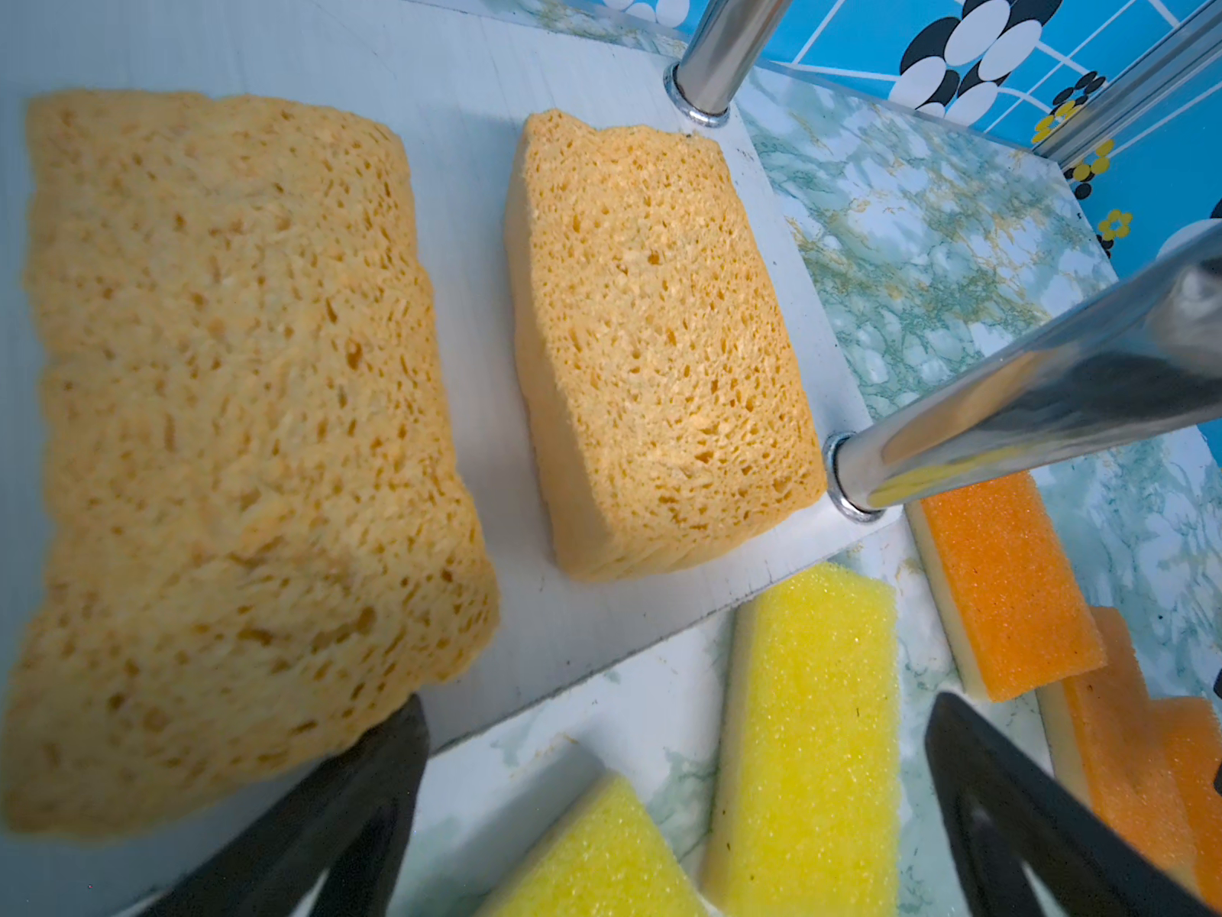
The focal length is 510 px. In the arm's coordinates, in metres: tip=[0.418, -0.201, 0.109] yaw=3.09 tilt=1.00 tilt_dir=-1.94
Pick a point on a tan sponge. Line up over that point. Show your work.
Tan sponge: at (675, 441)
Going straight down, the gripper lands at: (540, 710)
Error right in the image ≈ 0.000 m
Error up in the image ≈ 0.052 m
Image right, in the arm's axes = (cos(yaw), sin(yaw)) = (cos(3.09), sin(3.09)) = (-0.999, 0.052)
Image up, in the arm's axes = (-sin(yaw), cos(yaw)) = (-0.052, -0.999)
Move = error right · image right + error up · image up = 0.000 · (-0.999, 0.052) + 0.052 · (-0.052, -0.999) = (-0.003, -0.052) m
New position = tip + move = (0.418, -0.201) + (-0.003, -0.052) = (0.415, -0.253) m
Length of the move = √((-0.003)² + (-0.052)²) = 0.052 m
Lined up already (within 0.02 m)? 0.052 ≥ 0.02, so no
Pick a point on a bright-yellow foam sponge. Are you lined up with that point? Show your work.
Bright-yellow foam sponge: at (803, 845)
Going straight down, the gripper lands at: (540, 710)
Error right in the image ≈ 0.088 m
Error up in the image ≈ -0.039 m
Image right, in the arm's axes = (cos(yaw), sin(yaw)) = (cos(3.09), sin(3.09)) = (-0.999, 0.052)
Image up, in the arm's axes = (-sin(yaw), cos(yaw)) = (-0.052, -0.999)
Move = error right · image right + error up · image up = 0.088 · (-0.999, 0.052) + (-0.039) · (-0.052, -0.999) = (-0.086, 0.044) m
New position = tip + move = (0.418, -0.201) + (-0.086, 0.044) = (0.332, -0.157) m
Length of the move = √((-0.086)² + 0.044²) = 0.097 m
Lined up (within 0.02 m)? 0.097 ≥ 0.02, so no
